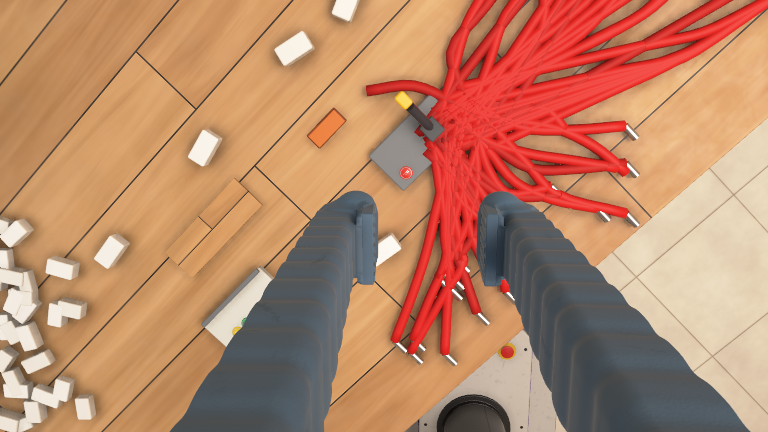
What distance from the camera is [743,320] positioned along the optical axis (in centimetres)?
158.4

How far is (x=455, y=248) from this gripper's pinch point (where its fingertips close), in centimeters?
51.6

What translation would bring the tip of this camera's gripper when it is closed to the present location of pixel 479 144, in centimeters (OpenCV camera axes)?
(11.4, -11.5, 47.4)

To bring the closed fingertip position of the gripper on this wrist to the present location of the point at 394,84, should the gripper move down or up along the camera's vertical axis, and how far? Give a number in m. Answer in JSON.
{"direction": "up", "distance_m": 0.200}

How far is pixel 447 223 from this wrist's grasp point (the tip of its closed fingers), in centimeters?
50.6

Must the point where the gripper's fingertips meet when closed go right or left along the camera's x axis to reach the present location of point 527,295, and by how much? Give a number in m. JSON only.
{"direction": "right", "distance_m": 0.029}

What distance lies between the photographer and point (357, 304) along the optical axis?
85.3cm

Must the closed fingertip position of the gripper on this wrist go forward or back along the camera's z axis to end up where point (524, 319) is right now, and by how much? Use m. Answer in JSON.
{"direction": "back", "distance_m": 0.099}

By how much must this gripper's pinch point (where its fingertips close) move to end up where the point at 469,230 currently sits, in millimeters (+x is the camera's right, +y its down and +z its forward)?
(104, 11, 501)

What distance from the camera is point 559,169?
0.777 m

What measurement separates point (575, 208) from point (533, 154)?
104 mm

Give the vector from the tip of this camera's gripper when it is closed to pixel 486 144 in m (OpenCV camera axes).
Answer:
(0.125, -0.115, 0.474)

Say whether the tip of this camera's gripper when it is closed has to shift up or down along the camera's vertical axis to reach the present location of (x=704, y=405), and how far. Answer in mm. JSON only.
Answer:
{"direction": "down", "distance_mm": 24}

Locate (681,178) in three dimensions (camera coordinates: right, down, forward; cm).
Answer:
(43.9, -5.5, 78.6)

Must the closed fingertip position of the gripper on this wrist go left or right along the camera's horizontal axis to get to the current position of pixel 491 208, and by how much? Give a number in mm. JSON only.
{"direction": "right", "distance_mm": 32}

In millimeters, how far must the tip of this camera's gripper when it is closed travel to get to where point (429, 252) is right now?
517

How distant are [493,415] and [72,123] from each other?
1.153m

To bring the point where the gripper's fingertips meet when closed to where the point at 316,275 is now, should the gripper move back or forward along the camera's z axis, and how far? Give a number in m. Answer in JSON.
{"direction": "back", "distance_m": 0.124}

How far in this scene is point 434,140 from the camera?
0.761 meters

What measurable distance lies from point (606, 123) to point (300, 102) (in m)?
0.445
